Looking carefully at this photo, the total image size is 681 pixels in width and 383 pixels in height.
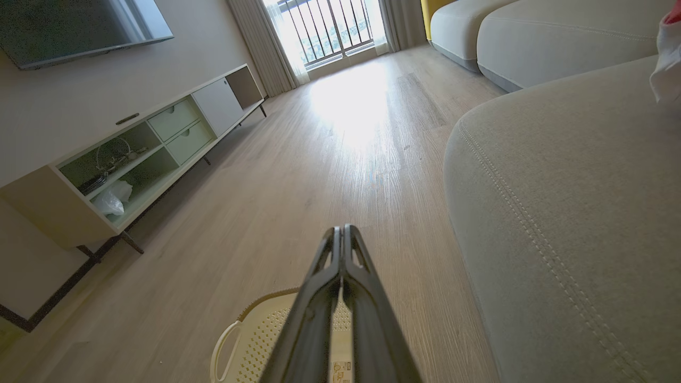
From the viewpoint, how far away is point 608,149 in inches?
9.72

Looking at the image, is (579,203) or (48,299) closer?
(579,203)

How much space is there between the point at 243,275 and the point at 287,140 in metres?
1.097

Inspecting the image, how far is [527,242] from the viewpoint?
0.836 ft

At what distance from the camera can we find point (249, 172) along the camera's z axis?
1.509m

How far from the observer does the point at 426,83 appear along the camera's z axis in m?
1.692

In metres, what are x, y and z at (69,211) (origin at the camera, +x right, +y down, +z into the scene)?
(-1.067, 0.080, 1.003)

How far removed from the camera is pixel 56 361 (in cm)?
80.0

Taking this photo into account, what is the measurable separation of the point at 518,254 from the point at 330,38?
348.7 centimetres

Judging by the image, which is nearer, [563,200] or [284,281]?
[563,200]

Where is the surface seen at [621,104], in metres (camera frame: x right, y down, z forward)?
(0.324, -0.100, 0.287)

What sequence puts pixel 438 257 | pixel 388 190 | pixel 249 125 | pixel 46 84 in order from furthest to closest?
pixel 249 125, pixel 46 84, pixel 388 190, pixel 438 257

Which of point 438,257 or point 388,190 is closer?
point 438,257

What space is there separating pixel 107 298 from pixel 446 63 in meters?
2.348

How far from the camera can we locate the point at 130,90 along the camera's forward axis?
5.346 feet

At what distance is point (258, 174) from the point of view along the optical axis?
1449 mm

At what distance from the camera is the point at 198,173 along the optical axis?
5.978 feet

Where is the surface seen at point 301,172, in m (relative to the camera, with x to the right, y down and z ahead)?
(-0.182, -0.089, 1.272)

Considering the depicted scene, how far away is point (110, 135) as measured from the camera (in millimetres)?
1144

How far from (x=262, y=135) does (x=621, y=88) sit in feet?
6.558

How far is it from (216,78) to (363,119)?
1124 millimetres

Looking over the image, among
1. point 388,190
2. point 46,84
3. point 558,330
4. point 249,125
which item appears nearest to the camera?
point 558,330

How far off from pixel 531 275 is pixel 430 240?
1.491 ft
